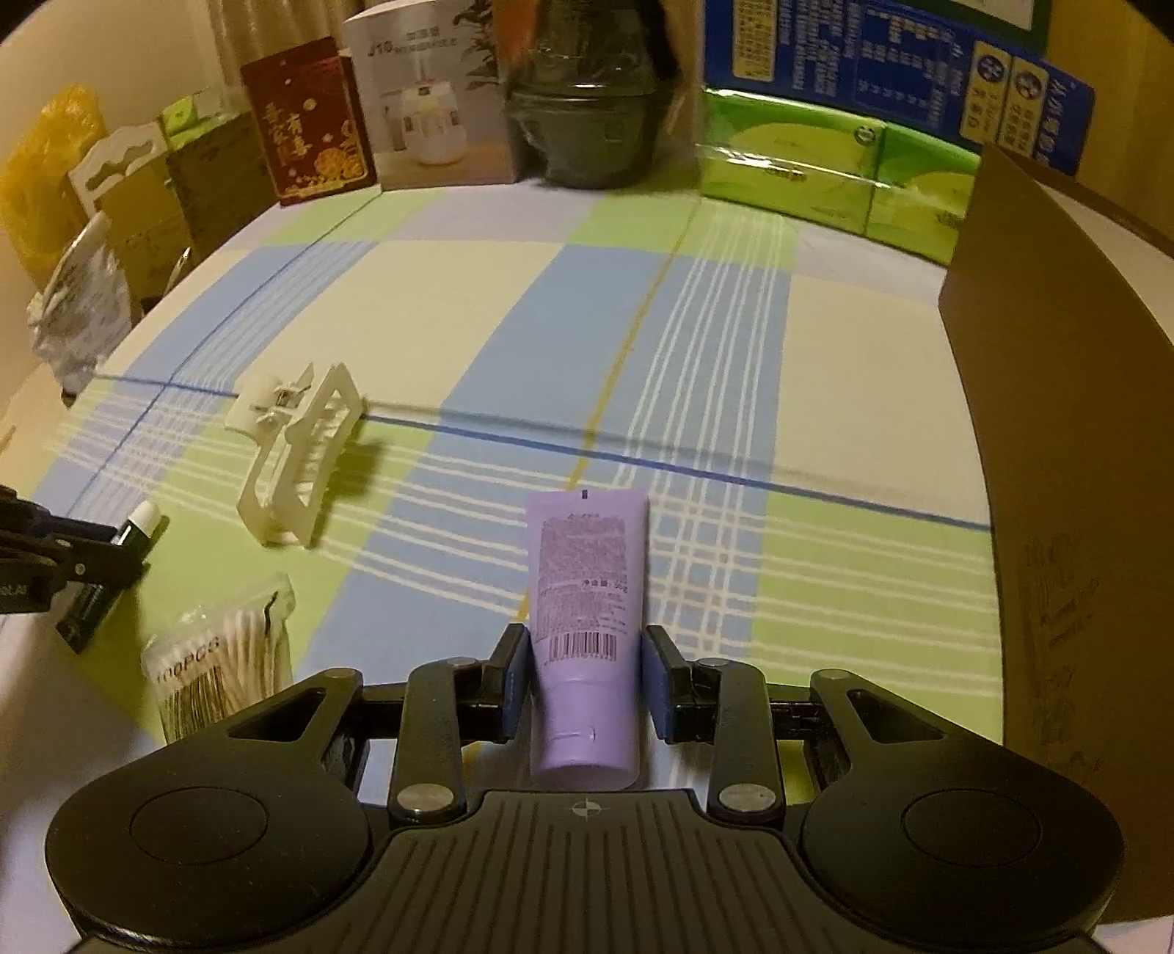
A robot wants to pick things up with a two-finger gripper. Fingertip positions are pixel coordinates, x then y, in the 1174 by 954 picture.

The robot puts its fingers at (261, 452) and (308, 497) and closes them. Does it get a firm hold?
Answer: No

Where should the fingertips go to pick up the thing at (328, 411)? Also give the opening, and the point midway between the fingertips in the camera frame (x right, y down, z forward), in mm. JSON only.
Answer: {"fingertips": [[247, 455], [360, 447]], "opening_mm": 61, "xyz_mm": [-122, -26, 212]}

